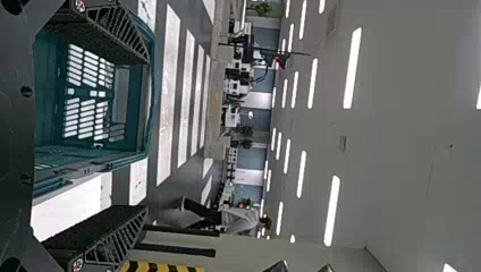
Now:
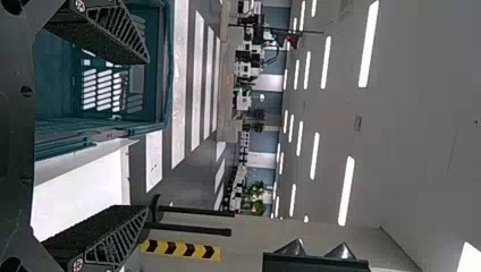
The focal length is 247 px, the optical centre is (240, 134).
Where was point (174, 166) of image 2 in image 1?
[159, 183]
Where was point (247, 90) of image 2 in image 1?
[236, 107]
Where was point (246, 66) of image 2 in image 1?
[236, 83]
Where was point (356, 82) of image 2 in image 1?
[341, 103]
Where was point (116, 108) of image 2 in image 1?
[97, 136]
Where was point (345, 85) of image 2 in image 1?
[331, 106]
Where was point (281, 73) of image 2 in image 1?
[270, 91]
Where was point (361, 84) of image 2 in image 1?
[346, 105]
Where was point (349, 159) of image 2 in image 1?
[335, 178]
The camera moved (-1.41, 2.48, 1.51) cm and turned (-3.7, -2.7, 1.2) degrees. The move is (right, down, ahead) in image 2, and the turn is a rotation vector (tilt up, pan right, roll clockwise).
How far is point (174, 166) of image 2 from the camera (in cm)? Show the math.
Same point in image 1: (159, 183)
Lens distortion: small
Without the rotation = (159, 183) rotated by (3.7, 2.7, -1.2) degrees = (173, 168)
Parallax in y = 168 - 166 = 2 px, too small to triangulate
Estimated depth ~ 333.7 cm
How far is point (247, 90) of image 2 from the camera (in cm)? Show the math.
Same point in image 1: (236, 107)
Lens distortion: small
Without the rotation = (236, 107) rotated by (3.7, 2.7, -1.2) degrees = (247, 91)
Parallax in y = 91 - 90 = 1 px, too small to triangulate
Estimated depth ~ 951.7 cm
